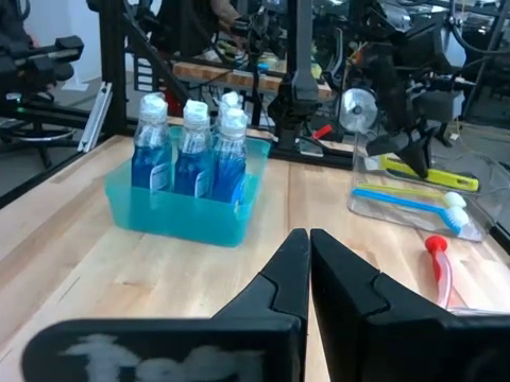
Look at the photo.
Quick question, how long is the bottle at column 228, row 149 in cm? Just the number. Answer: 11.2
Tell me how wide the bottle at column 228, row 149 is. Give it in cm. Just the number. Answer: 3.8
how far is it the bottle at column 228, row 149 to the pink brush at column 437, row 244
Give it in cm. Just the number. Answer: 32.1
